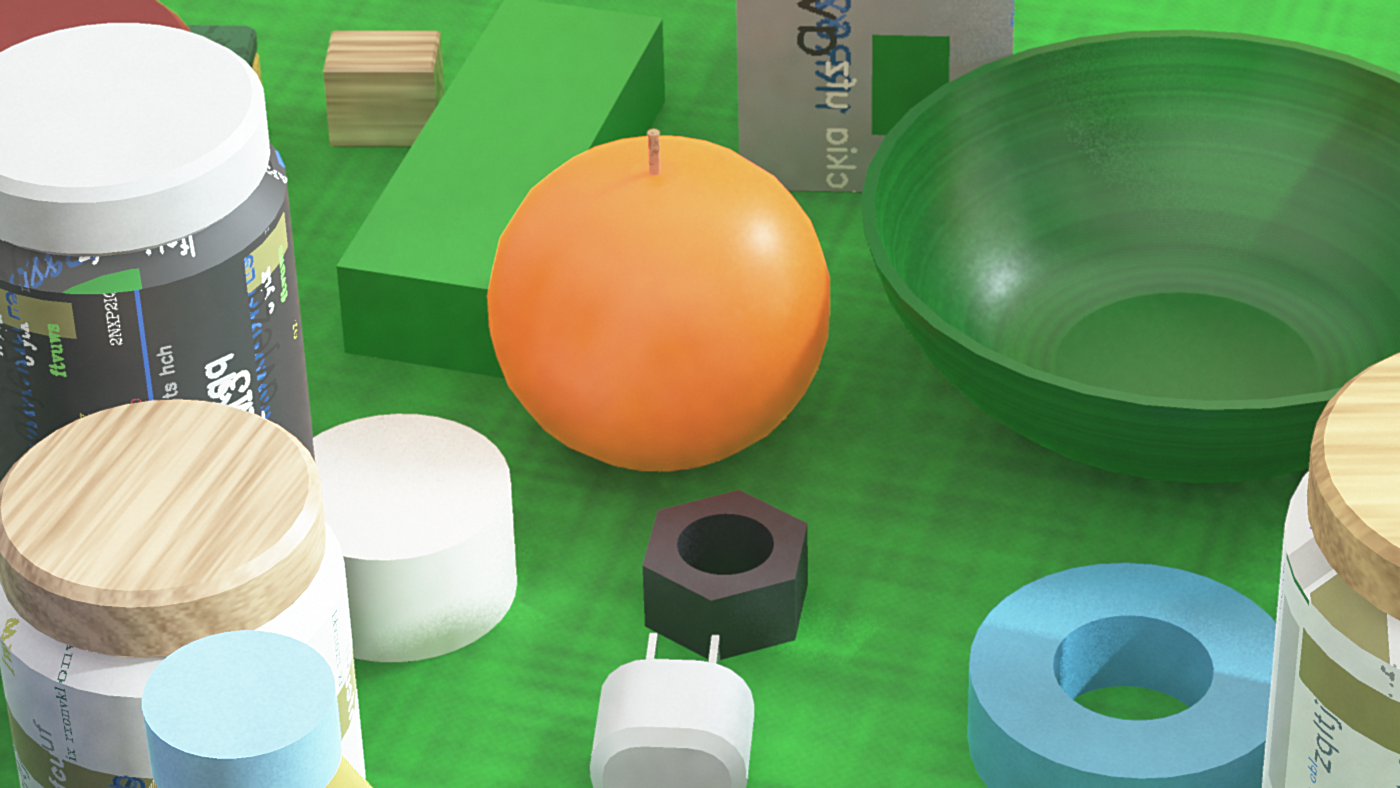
camera to the bowl @ (x=1149, y=244) distance pls
Tell me briefly. Answer: About 91.5 cm.
What distance is there between the charger @ (x=673, y=725) and the spot at pixel (x=1388, y=65)? Tell me briefly. Answer: Approximately 32.8 cm.
How much greater is the camera distance to the spot at pixel (x=1388, y=65) than to the spot at pixel (x=634, y=246)? Tell me briefly. Answer: Looks like 17.0 cm.
